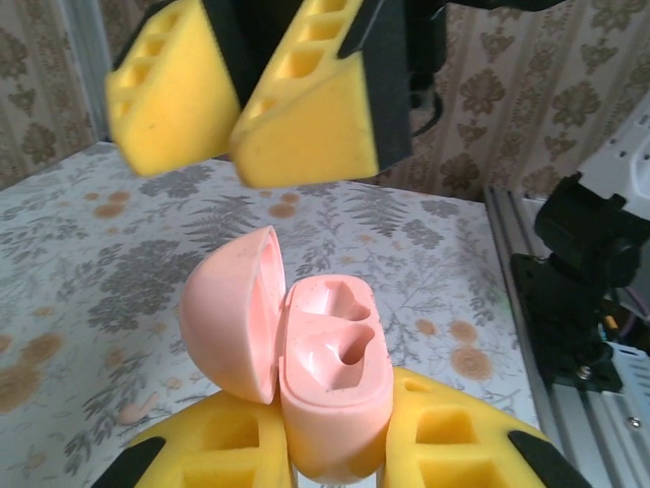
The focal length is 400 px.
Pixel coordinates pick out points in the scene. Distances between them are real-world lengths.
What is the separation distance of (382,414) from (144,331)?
1.202 feet

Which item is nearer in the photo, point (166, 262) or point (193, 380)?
point (193, 380)

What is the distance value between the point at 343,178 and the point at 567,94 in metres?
0.636

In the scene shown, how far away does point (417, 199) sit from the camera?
2.105 ft

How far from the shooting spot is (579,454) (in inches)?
12.11

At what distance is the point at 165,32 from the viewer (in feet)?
0.438

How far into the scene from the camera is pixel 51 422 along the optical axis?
297 millimetres

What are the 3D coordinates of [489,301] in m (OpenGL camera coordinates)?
(0.183, -0.065, -0.450)

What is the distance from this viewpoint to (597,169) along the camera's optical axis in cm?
34.6

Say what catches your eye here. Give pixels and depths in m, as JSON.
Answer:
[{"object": "lid", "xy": [229, 310], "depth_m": 0.062}]

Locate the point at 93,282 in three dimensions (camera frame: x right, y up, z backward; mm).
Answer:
(-255, -41, -427)

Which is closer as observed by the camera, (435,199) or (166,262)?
(166,262)

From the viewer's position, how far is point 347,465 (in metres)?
0.067

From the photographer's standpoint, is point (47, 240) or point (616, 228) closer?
point (616, 228)

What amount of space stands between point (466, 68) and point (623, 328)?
41.5cm

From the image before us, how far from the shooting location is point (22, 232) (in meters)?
0.490

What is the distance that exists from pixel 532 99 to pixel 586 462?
0.509 meters

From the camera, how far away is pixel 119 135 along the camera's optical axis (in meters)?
0.115
